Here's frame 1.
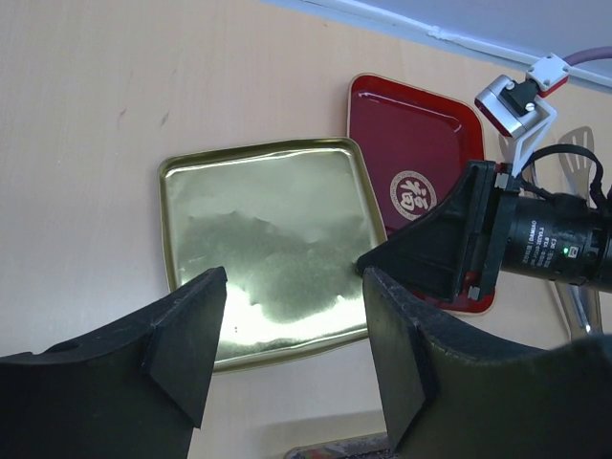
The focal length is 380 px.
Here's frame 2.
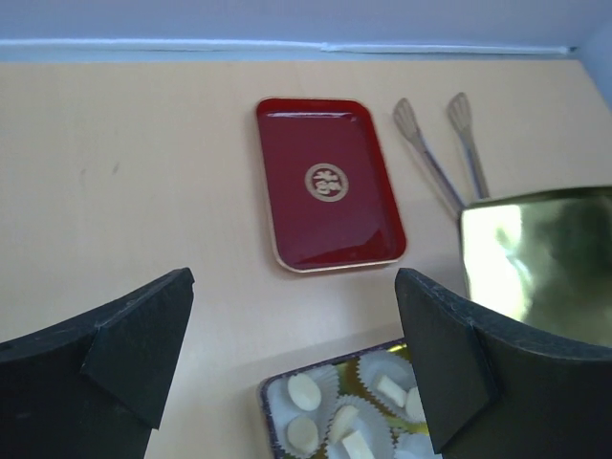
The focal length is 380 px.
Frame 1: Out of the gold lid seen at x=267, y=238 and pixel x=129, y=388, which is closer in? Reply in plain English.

Of the gold lid seen at x=267, y=238 and pixel x=129, y=388, the one in front from the camera's view is pixel x=129, y=388.

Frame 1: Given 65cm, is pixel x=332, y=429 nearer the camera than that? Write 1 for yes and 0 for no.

1

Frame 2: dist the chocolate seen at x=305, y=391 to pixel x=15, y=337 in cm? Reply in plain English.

Measured point to point, the chocolate seen at x=305, y=391 and pixel x=15, y=337 are 27.0cm apart.

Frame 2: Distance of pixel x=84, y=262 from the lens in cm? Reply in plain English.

Along the camera's viewing axis, pixel x=84, y=262 is 37.6cm out.

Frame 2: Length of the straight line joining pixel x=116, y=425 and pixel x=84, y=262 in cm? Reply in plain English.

Pixel x=116, y=425 and pixel x=84, y=262 are 33.6cm apart.

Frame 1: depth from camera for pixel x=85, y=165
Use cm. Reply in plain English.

The z-distance from the camera to pixel x=85, y=165 is 29.1cm.

